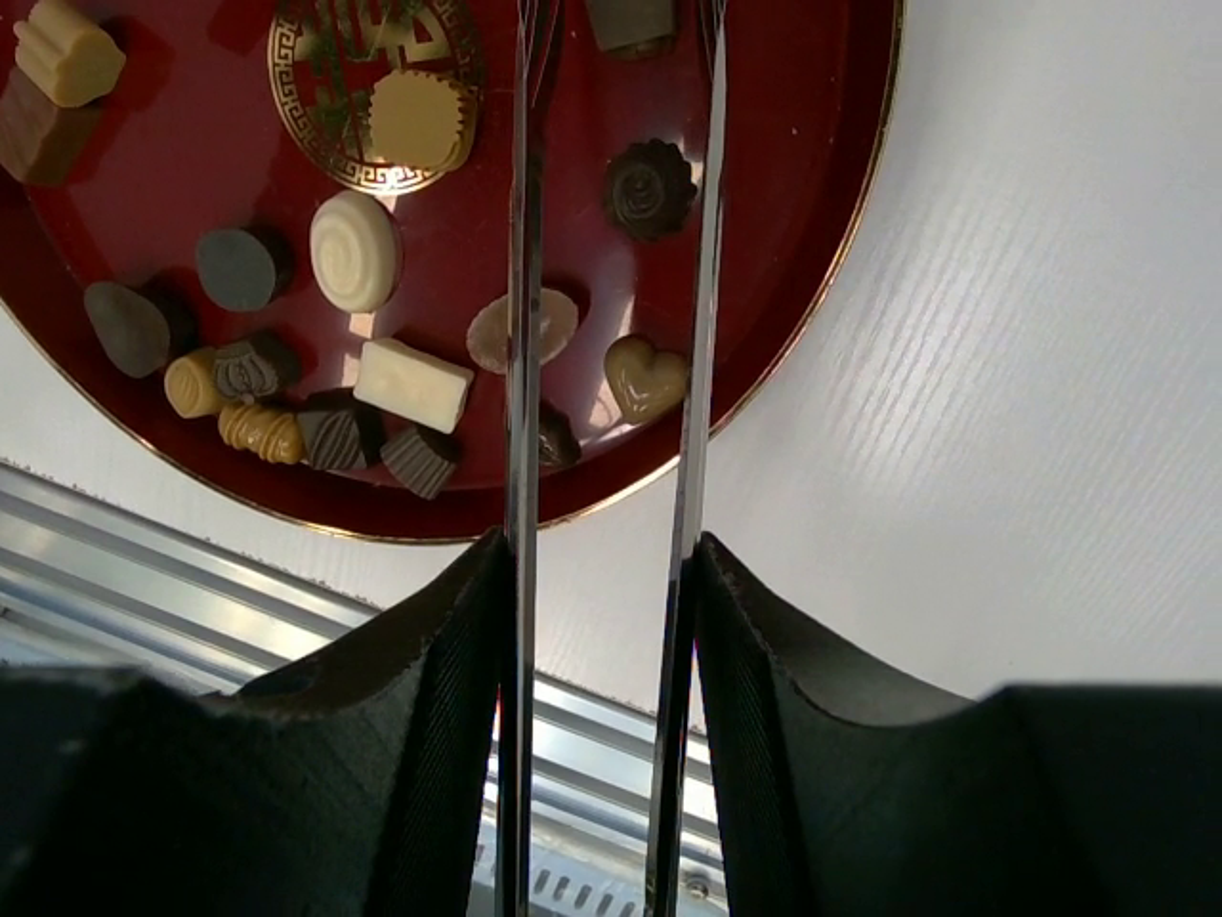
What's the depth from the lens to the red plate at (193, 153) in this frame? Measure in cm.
24.5cm
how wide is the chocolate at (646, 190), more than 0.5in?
Yes
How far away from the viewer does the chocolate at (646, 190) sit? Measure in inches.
8.4in
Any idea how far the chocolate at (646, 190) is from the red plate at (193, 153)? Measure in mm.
154mm
